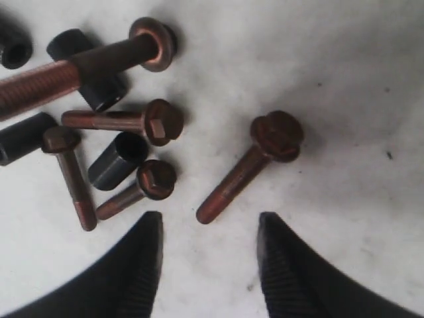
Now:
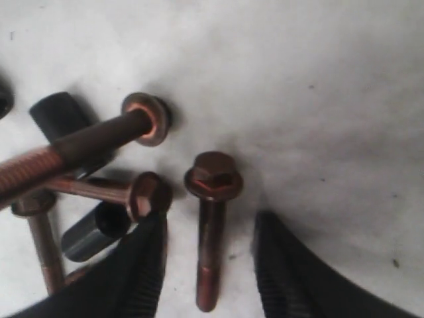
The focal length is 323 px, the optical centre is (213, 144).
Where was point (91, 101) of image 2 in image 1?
[102, 36]
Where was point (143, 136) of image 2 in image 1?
[151, 61]
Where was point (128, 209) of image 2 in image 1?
[144, 134]
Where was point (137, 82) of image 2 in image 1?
[141, 11]
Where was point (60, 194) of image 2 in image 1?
[84, 132]
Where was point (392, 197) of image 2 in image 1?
[384, 92]
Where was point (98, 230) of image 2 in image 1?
[120, 158]
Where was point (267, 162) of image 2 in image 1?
[267, 75]
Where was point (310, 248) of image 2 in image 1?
[311, 154]
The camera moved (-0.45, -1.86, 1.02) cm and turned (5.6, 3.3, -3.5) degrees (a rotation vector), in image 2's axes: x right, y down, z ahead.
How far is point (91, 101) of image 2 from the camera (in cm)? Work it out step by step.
Same point in image 1: (102, 36)
Lens distortion: small
With the camera's turn undone = (102, 36) rotated by (-5.6, -3.3, 3.5) degrees = (90, 61)
Disparity in y = 61 − 101 = -40 px
Pixels from centre = 61 − 144 = -83 px
Depth = (focal length × move down − pixels from centre × move ahead) / disparity = (323 × (-1.86) − (-83) × 1.02) / (-40) = (-600.78 − (-84.66)) / (-40) = -516.12 / (-40) = 12.9 cm
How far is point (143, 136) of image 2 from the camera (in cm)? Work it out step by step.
Same point in image 1: (151, 61)
Lens distortion: small
With the camera's turn undone = (151, 61) rotated by (-5.6, -3.3, 3.5) degrees = (137, 89)
Disparity in y = 89 − 136 = -47 px
Pixels from centre = 89 − 144 = -55 px
Depth = (focal length × move down − pixels from centre × move ahead) / disparity = (323 × (-1.86) − (-55) × 1.02) / (-47) = (-600.78 − (-56.1)) / (-47) = -544.68 / (-47) = 11.6 cm
